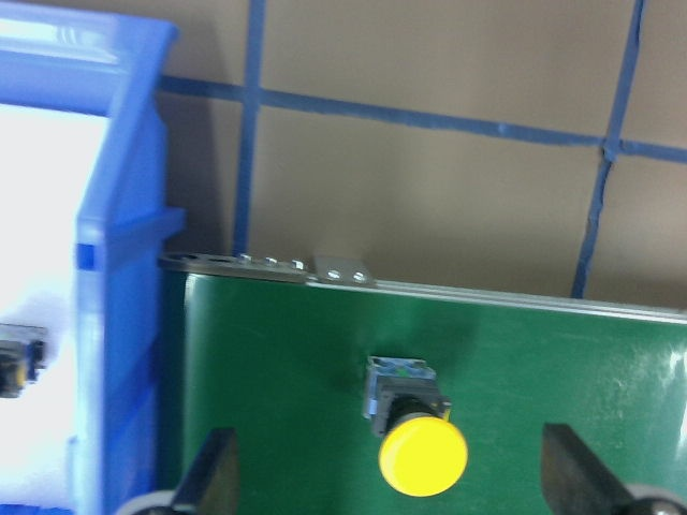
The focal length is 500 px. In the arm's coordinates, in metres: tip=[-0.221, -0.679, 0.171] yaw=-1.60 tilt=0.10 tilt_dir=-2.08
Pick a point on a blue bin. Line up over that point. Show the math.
Blue bin: at (91, 63)
Where the gripper would land: (350, 329)
Offset right in the image ≈ -0.124 m
Offset up in the image ≈ 0.141 m
Image right, in the arm's axes = (cos(yaw), sin(yaw)) = (cos(-1.60), sin(-1.60)) = (-0.029, -1.000)
Image up, in the arm's axes = (-sin(yaw), cos(yaw)) = (1.000, -0.029)
Move = offset right × image right + offset up × image up = -0.124 × (-0.029, -1.000) + 0.141 × (1.000, -0.029) = (0.145, 0.120) m
Goal = tip + move = (-0.221, -0.679) + (0.145, 0.120) = (-0.076, -0.559) m
Length of the move = √(0.145² + 0.120²) = 0.188 m
Lined up to begin with (within 0.02 m)? 0.188 ≥ 0.02, so no
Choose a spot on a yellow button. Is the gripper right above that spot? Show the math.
Yellow button: at (423, 453)
Where the gripper would land: (350, 329)
Offset right in the image ≈ 0.029 m
Offset up in the image ≈ -0.046 m
Image right, in the arm's axes = (cos(yaw), sin(yaw)) = (cos(-1.60), sin(-1.60)) = (-0.029, -1.000)
Image up, in the arm's axes = (-sin(yaw), cos(yaw)) = (1.000, -0.029)
Move = offset right × image right + offset up × image up = 0.029 × (-0.029, -1.000) + (-0.046) × (1.000, -0.029) = (-0.047, -0.028) m
Goal = tip + move = (-0.221, -0.679) + (-0.047, -0.028) = (-0.268, -0.707) m
Length of the move = √((-0.047)² + (-0.028)²) = 0.055 m
Lined up (within 0.02 m)? 0.055 ≥ 0.02, so no
